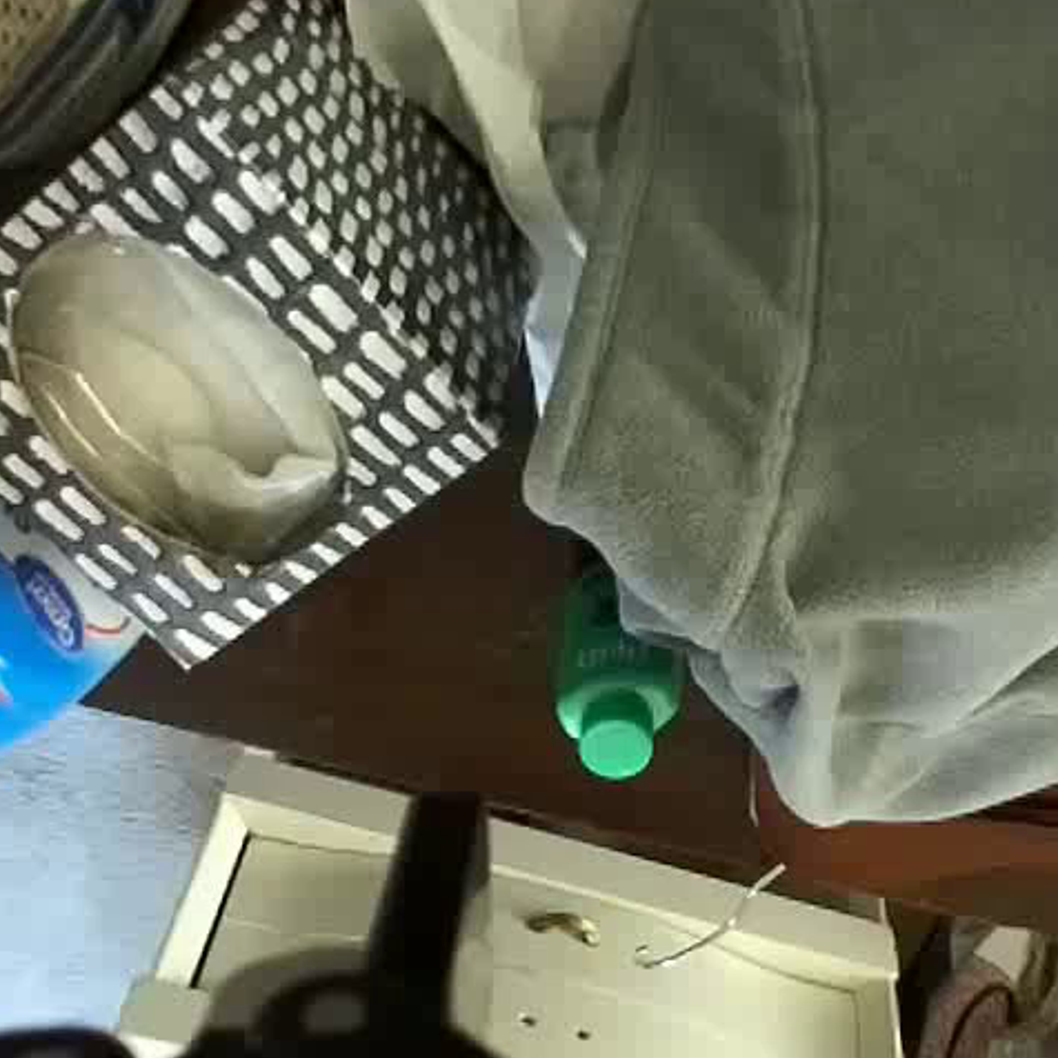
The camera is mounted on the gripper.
1. Ignore everything else; how wide is the black-and-white patterned container? Round it.
Something like 15 cm.
2. Range to the black-and-white patterned container? Round it.
About 37 cm from the camera.
